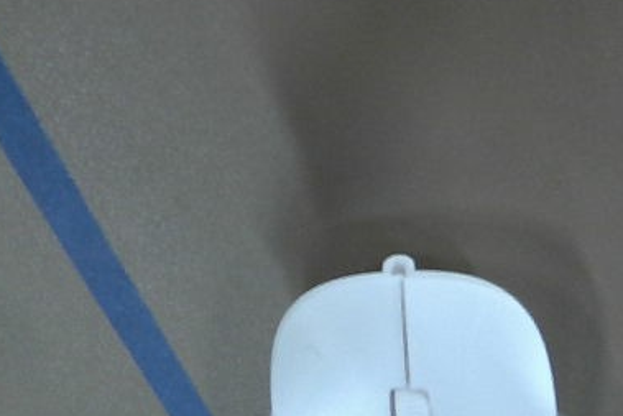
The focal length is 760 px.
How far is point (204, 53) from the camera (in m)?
0.135
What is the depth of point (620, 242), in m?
0.152
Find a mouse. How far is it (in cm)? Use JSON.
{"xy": [416, 395], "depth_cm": 14.6}
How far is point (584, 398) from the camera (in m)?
0.174
